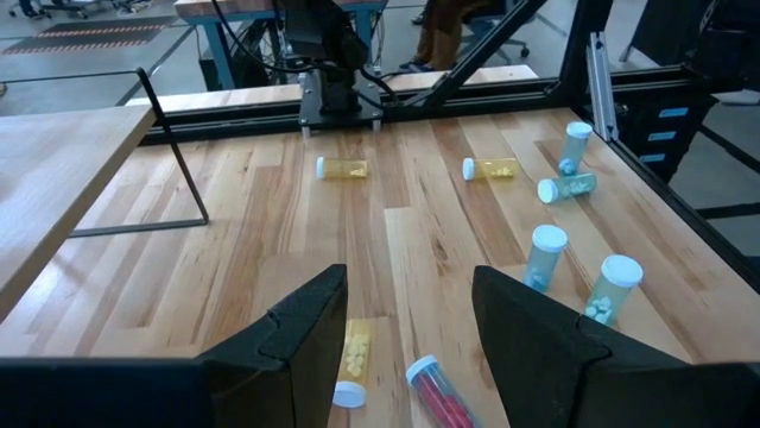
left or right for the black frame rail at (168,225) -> left
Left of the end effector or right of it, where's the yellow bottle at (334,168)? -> left
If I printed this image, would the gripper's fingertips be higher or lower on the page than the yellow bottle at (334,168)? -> lower
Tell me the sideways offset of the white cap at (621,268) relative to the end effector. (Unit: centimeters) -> 16.7 centimeters to the right
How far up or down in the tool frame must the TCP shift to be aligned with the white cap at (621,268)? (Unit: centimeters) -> 7.7 centimeters down
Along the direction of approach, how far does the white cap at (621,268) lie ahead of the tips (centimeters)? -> 15.7 centimeters
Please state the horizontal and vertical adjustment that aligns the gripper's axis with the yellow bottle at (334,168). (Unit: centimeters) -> 7.3 centimeters to the left, then 5.3 centimeters down
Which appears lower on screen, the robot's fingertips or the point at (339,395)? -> the point at (339,395)
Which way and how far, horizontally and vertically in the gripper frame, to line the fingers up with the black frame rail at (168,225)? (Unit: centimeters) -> 25.7 centimeters to the left, then 10.3 centimeters down
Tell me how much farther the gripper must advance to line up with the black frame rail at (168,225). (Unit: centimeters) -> 31.1 centimeters
